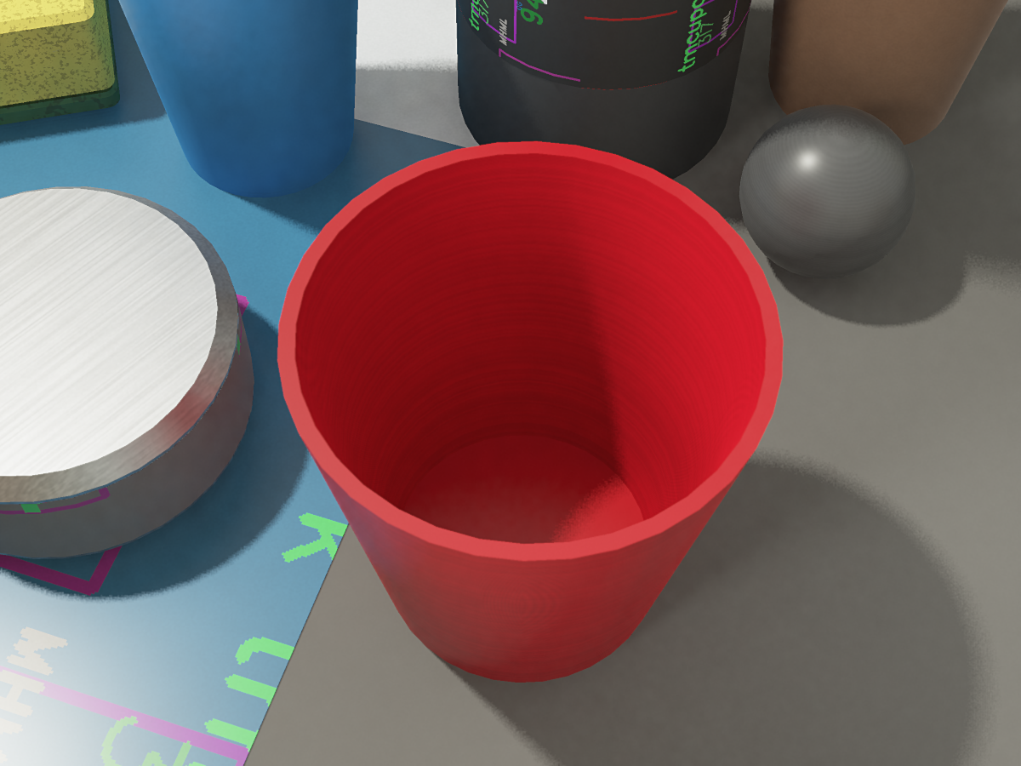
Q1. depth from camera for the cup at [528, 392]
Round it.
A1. Its depth is about 34 centimeters.

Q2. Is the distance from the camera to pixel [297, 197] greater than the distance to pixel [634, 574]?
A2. Yep.

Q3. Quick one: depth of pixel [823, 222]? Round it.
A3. The camera is 35 centimeters from pixel [823, 222].

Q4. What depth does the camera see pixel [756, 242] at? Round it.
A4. Close to 37 centimeters.

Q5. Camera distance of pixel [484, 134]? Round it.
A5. I'd say 40 centimeters.

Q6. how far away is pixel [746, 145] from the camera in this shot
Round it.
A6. Somewhere near 41 centimeters.

